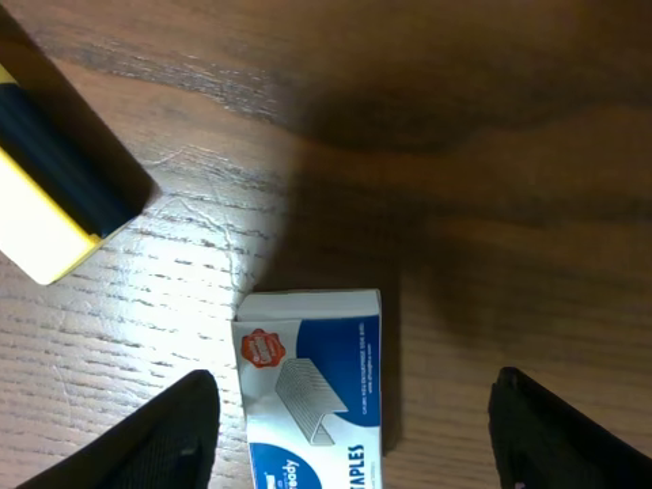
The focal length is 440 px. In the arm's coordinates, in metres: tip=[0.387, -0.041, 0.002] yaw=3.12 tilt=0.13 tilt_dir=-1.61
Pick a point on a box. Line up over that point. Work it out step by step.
Box: pixel (306, 333)
Going straight down, the gripper lands at: (348, 404)
Offset right in the image: about -0.008 m
Offset up in the image: about 0.018 m
Image right, in the arm's axes = (cos(yaw), sin(yaw)) = (cos(3.12), sin(3.12)) = (-1.000, 0.022)
Image up, in the arm's axes = (-sin(yaw), cos(yaw)) = (-0.022, -1.000)
Move = offset right * image right + offset up * image up = -0.008 * (-1.000, 0.022) + 0.018 * (-0.022, -1.000) = (0.008, -0.018) m
New position = tip + move = (0.387, -0.041) + (0.008, -0.018) = (0.395, -0.059) m
Distance to move = sqrt(0.008^2 + (-0.018)^2) = 0.01970 m
Lined up to begin with (within 0.02 m)? 0.01970 < 0.02, so yes
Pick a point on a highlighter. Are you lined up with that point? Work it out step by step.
Highlighter: pixel (14, 175)
Going straight down, the gripper lands at: (348, 404)
Offset right in the image: about -0.061 m
Offset up in the image: about 0.049 m
Image right, in the arm's axes = (cos(yaw), sin(yaw)) = (cos(3.12), sin(3.12)) = (-1.000, 0.022)
Image up, in the arm's axes = (-sin(yaw), cos(yaw)) = (-0.022, -1.000)
Move = offset right * image right + offset up * image up = -0.061 * (-1.000, 0.022) + 0.049 * (-0.022, -1.000) = (0.060, -0.050) m
New position = tip + move = (0.387, -0.041) + (0.060, -0.050) = (0.447, -0.091) m
Distance to move = sqrt(0.060^2 + (-0.050)^2) = 0.078 m
Lined up (within 0.02 m)? 0.078 >= 0.02, so no
